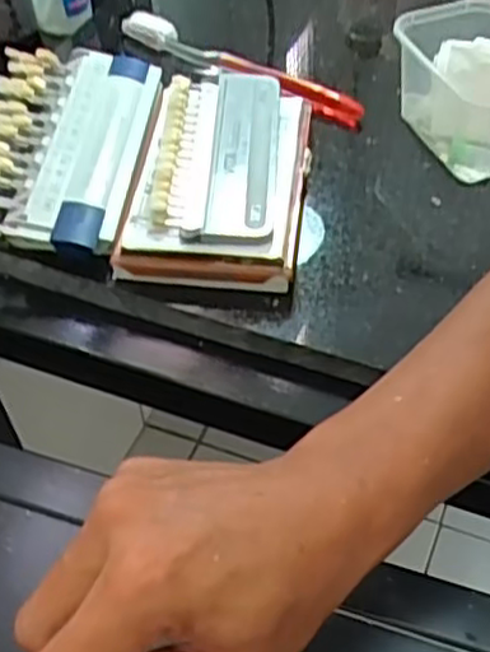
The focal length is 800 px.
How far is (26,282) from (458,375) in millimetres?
264

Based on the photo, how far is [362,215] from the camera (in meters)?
0.482

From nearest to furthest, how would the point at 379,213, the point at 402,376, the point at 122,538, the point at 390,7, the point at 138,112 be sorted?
the point at 122,538 < the point at 402,376 < the point at 379,213 < the point at 138,112 < the point at 390,7

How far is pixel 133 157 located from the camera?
0.500 meters

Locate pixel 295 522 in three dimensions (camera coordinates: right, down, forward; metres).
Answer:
(0.018, 0.070, 0.278)

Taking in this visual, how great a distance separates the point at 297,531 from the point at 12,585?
195 mm

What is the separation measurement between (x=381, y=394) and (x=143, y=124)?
279mm

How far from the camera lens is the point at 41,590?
0.276m

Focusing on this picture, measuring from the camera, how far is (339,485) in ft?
0.974

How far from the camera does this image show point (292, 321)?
16.75 inches

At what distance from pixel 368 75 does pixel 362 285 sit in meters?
0.205

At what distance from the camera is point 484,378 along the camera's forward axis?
0.318 meters

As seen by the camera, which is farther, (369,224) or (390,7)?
(390,7)

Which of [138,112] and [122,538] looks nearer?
[122,538]

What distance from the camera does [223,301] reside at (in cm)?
44.6

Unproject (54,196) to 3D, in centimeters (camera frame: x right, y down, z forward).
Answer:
(-10.4, -6.9, 46.8)

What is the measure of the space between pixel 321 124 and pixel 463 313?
0.828ft

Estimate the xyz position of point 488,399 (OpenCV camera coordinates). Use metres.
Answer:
(0.098, 0.029, 0.314)

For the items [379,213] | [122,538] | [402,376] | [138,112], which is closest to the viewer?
[122,538]

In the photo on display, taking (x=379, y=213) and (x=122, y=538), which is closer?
(x=122, y=538)

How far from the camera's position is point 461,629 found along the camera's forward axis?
1.246 feet

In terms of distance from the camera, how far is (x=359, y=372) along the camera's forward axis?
1.347ft

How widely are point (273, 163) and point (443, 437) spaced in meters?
0.228
